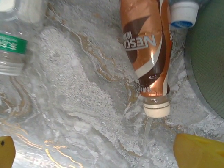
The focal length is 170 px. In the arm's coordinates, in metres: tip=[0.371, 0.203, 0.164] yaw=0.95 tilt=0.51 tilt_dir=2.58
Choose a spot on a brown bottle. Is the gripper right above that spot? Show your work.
Brown bottle: at (146, 50)
Spot straight below the gripper: (96, 111)
Offset right in the picture ≈ 0.058 m
Offset up in the picture ≈ 0.074 m
Picture right, in the arm's axes = (cos(yaw), sin(yaw)) = (cos(0.95), sin(0.95)) = (0.582, 0.813)
Picture up, in the arm's axes = (-sin(yaw), cos(yaw)) = (-0.813, 0.582)
Move = offset right * picture right + offset up * picture up = 0.058 * (0.582, 0.813) + 0.074 * (-0.813, 0.582) = (-0.026, 0.090) m
New position = tip + move = (0.371, 0.203) + (-0.026, 0.090) = (0.345, 0.293) m
Distance to move = sqrt((-0.026)^2 + 0.090^2) = 0.094 m
Lined up (within 0.02 m)? 0.094 >= 0.02, so no
